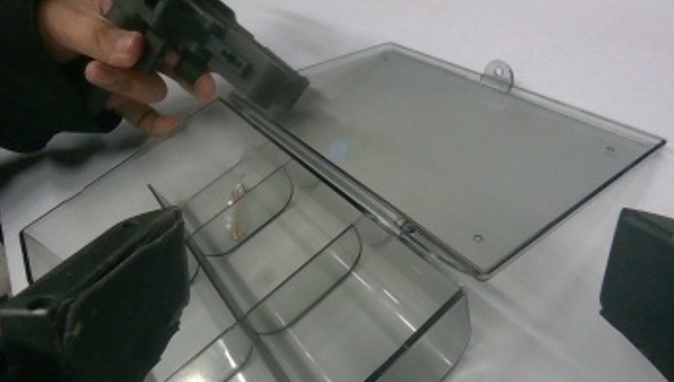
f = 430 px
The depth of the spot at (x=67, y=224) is 22.0 cm.
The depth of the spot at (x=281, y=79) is 24.1 cm.
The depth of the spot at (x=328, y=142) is 25.8 cm.
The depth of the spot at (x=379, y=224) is 15.0 cm.
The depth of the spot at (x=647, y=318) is 7.3 cm.
